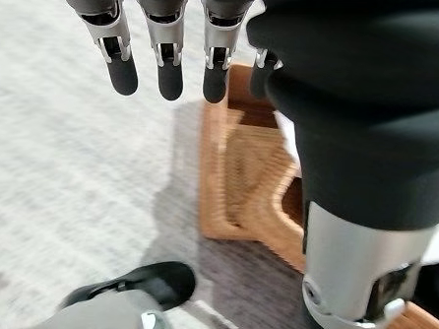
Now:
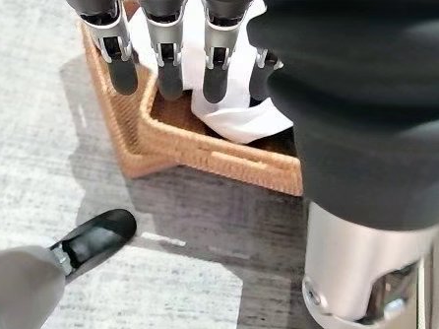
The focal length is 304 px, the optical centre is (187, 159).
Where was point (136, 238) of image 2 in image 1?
[189, 303]
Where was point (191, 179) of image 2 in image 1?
[262, 260]
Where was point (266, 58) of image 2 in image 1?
on the gripper
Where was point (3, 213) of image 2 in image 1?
[79, 227]
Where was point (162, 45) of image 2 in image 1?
on the gripper
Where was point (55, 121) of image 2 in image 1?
[155, 155]
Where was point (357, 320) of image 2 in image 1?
on the gripper
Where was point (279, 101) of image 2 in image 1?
on the gripper
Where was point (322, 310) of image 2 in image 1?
on the gripper
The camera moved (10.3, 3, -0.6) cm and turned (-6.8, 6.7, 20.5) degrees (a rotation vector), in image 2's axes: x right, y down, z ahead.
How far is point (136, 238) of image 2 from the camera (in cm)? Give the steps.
In image 1: (189, 303)
Lens distortion: small
Corrected for the turn = (189, 303) rotated by (6.8, -6.7, -20.5) degrees = (197, 258)
Parallax in x = 197 - 136 = 61 px
Pixels from centre = 197 - 187 = 10 px
Depth = (focal length * move right - pixels from centre * move ahead) / parallax = (304 * 10.3 - 10 * (-0.6)) / 61 = (3131.2 - (-6)) / 61 = 3137.2 / 61 = 51.4 cm
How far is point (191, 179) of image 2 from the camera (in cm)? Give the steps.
In image 1: (262, 260)
Lens distortion: small
Corrected for the turn = (262, 260) rotated by (6.8, -6.7, -20.5) degrees = (247, 195)
Parallax in x = 247 - 191 = 56 px
Pixels from centre = 247 - 187 = 60 px
Depth = (focal length * move right - pixels from centre * move ahead) / parallax = (304 * 10.3 - 60 * (-0.6)) / 56 = (3131.2 - (-36)) / 56 = 3167.2 / 56 = 56.6 cm
